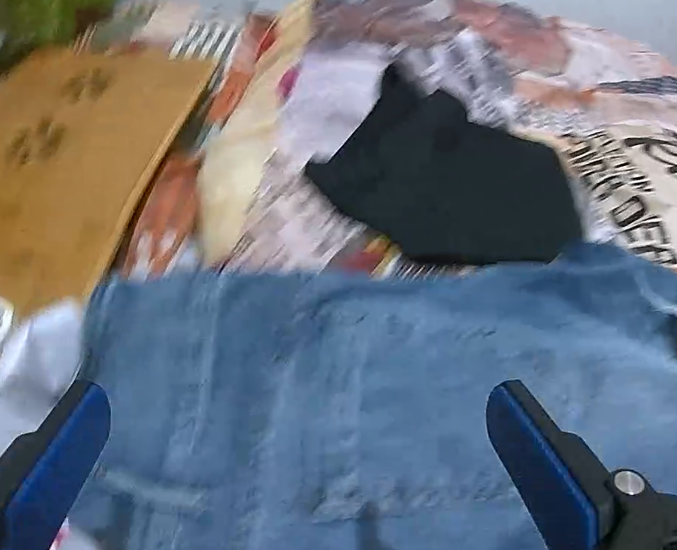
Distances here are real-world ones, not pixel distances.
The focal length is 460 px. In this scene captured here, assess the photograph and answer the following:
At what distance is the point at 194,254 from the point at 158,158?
12.0 cm

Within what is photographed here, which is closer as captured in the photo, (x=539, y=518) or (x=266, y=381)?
(x=539, y=518)

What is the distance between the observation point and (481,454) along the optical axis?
19.2 cm

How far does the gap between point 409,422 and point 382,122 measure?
320 mm

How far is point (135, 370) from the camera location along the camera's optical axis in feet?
0.715

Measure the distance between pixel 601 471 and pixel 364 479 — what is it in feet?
0.472

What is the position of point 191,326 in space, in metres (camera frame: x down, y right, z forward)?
(0.028, -0.079, 0.236)

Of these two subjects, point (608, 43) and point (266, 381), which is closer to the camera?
point (266, 381)

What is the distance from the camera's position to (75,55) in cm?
55.8

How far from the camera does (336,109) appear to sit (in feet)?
1.484

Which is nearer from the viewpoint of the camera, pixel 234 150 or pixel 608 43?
pixel 234 150

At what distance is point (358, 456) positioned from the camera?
204 mm

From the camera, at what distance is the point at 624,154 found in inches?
17.77

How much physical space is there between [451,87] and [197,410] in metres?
0.505

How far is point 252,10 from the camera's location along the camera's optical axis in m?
0.777

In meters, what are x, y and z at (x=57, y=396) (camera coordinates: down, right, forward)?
(0.088, -0.193, 0.264)

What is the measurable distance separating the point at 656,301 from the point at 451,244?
0.180 metres

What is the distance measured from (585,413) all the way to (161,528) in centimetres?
21.1

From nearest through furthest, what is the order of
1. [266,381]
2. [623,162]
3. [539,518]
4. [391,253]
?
[539,518], [266,381], [391,253], [623,162]

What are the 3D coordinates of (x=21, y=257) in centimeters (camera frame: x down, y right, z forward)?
(-1.2, -26.9, 31.9)

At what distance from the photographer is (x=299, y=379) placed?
23.0 cm

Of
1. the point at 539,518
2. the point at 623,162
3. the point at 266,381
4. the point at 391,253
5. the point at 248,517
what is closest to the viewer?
the point at 539,518

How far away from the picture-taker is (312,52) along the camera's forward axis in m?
0.515
